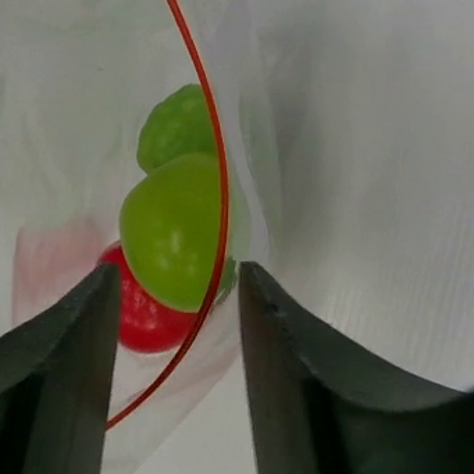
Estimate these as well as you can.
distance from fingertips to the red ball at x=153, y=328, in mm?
173 millimeters.
